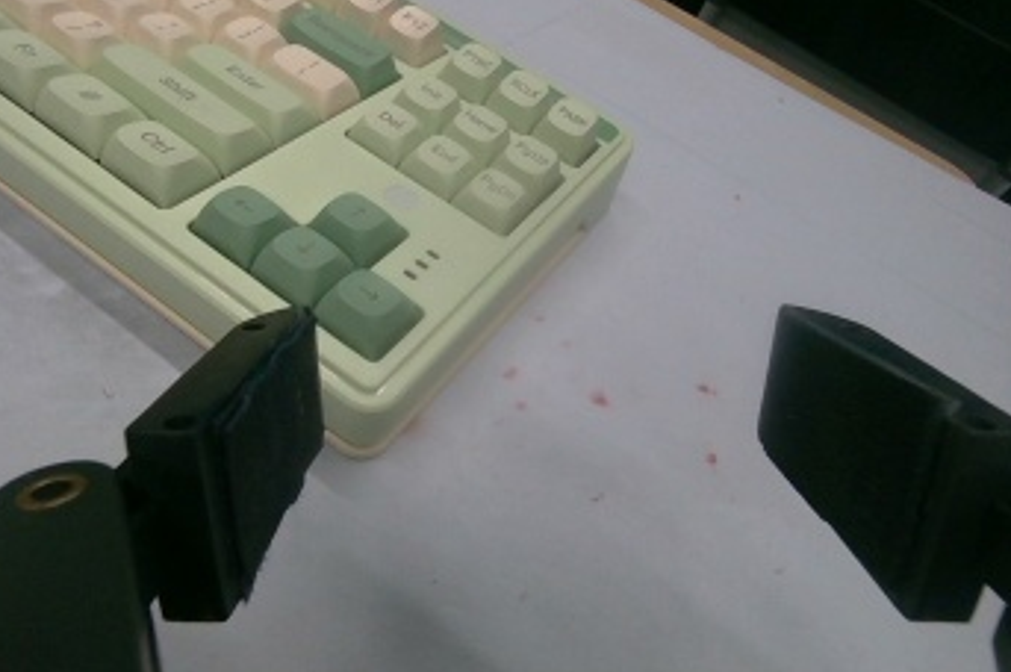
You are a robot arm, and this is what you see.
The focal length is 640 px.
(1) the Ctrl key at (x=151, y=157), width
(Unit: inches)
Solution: 0.9 inches, roughly.
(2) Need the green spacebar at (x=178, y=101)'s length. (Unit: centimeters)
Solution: It's about 5.1 centimeters long.
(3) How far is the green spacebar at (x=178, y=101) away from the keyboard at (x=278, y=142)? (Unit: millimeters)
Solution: Just about 27 millimeters.
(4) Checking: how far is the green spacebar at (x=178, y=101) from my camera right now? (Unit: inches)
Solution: Somewhere near 6.6 inches.
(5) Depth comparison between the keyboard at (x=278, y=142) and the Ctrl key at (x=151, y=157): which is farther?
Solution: the keyboard
